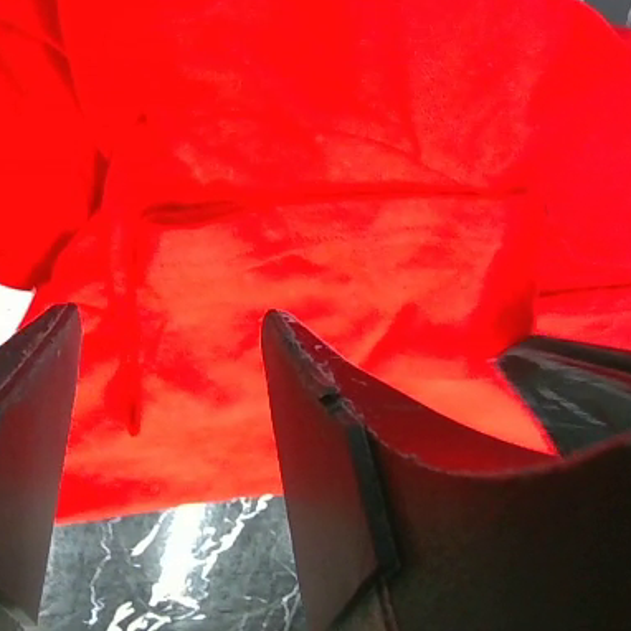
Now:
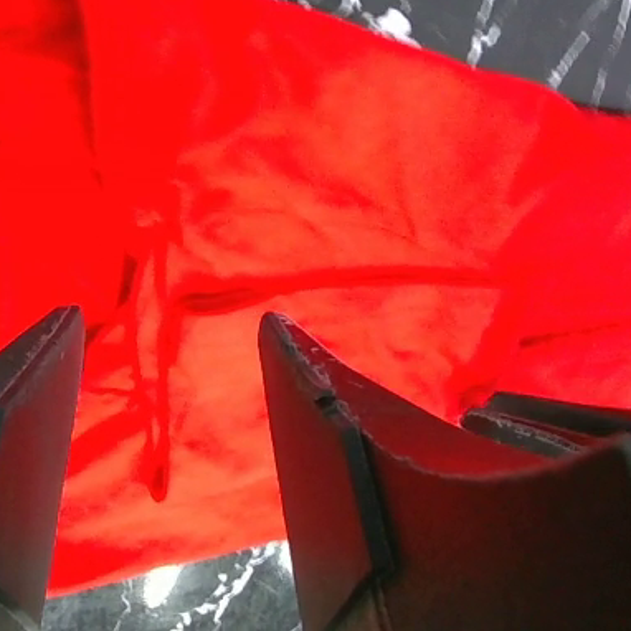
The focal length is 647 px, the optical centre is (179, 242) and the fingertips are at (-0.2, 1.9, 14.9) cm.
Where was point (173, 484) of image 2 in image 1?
[148, 416]
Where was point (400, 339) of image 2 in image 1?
[403, 272]
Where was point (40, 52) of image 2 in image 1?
out of view
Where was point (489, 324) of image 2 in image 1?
[502, 262]
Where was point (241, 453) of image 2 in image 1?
[224, 386]
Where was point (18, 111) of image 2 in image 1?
out of view
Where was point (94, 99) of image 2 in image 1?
out of view
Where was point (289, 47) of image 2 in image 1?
out of view
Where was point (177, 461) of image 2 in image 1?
[151, 391]
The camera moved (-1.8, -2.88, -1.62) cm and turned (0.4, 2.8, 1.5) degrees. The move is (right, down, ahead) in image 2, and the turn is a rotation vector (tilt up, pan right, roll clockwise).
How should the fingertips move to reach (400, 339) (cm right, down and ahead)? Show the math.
In image 1: (403, 272)
Lens distortion: small
With the camera's turn undone = (403, 272) rotated by (-0.4, -2.8, -1.5) degrees = (369, 271)
Shift in y = 271 - 339 = -68 px
Pixels from centre = 271 - 242 = 29 px
Depth = (focal length * move down - pixels from centre * move ahead) / shift = (647 * (-2.88) - 29 * (-1.62)) / (-68) = (-1863.36 - (-46.98)) / (-68) = -1816.38 / (-68) = 26.7 cm
Right of the camera = (x - centre x) * depth / focal length = (400 - 179) * 26.7 / 647 = 9.1 cm
Down from the camera = (y - centre y) * depth / focal length = (339 - 242) * 26.7 / 647 = 4.0 cm
From the fingertips = (right, down, depth) - fingertips = (9.1, 4.0, 26.7) - (-0.2, 1.9, 14.9) = (9.3, 2.1, 11.8) cm
Between the fingers? no
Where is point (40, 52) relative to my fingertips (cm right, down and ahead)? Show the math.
In image 1: out of view, so can't triangulate
Estimated depth ~ 17.3 cm
Right of the camera = (x - centre x) * depth / focal length = (40 - 179) * 17.3 / 647 = -3.7 cm
Down from the camera = (y - centre y) * depth / focal length = (52 - 242) * 17.3 / 647 = -5.1 cm
From the fingertips = (right, down, depth) - fingertips = (-3.7, -5.1, 17.3) - (-0.2, 1.9, 14.9) = (-3.5, -7.0, 2.4) cm
Between the fingers? no
